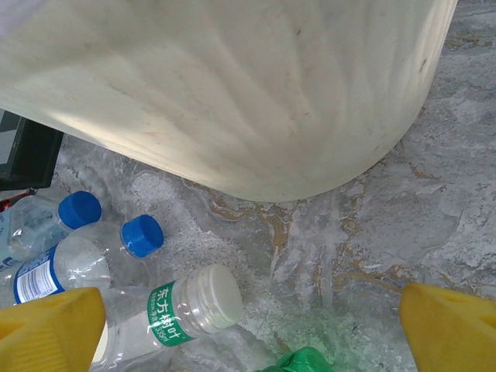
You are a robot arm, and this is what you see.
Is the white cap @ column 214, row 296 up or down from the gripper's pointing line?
down

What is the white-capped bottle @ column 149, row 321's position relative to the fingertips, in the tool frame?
6 cm left, 8 cm down and 6 cm forward

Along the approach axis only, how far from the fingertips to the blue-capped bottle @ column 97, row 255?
~11 cm

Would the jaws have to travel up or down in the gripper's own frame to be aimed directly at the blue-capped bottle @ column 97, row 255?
down

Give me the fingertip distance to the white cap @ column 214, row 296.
~9 cm

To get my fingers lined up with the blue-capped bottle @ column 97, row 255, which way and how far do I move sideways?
11 cm left

